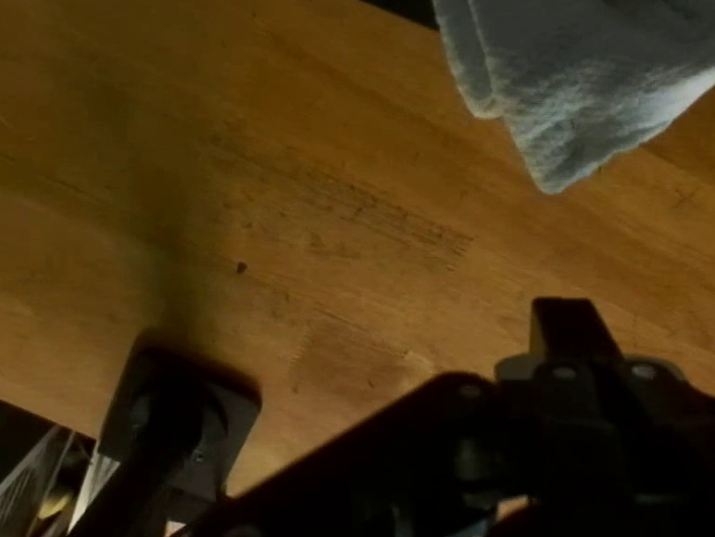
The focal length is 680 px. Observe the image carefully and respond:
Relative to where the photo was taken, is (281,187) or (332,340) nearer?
(281,187)

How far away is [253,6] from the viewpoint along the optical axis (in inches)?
12.35

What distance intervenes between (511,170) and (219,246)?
157 millimetres

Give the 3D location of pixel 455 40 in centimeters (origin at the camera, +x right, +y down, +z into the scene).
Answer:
(2.4, -5.7, 16.7)

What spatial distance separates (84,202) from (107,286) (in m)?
0.05

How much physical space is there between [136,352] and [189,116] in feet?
0.47

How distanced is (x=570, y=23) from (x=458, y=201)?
0.587 ft

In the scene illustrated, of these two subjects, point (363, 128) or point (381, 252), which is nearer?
point (363, 128)

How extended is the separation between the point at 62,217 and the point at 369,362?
0.18 metres

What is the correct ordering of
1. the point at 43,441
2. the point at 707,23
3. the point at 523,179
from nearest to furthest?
1. the point at 707,23
2. the point at 523,179
3. the point at 43,441

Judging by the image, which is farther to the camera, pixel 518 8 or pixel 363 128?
pixel 363 128

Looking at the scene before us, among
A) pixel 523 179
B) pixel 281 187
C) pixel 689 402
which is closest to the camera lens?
pixel 689 402

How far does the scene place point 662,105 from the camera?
0.506 ft

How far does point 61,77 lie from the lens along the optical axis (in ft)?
1.13

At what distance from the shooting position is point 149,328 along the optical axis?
0.40 metres

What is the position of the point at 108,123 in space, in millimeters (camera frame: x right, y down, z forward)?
(-121, -71, 350)

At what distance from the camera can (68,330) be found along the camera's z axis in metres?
0.41

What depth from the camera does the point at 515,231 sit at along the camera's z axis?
0.34 meters

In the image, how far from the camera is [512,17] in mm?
161

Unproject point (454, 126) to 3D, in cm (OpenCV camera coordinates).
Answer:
(4.6, -6.8, 32.0)

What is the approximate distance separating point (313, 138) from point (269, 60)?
0.134ft

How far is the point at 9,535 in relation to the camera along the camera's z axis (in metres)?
1.38

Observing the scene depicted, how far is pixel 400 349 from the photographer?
375 millimetres
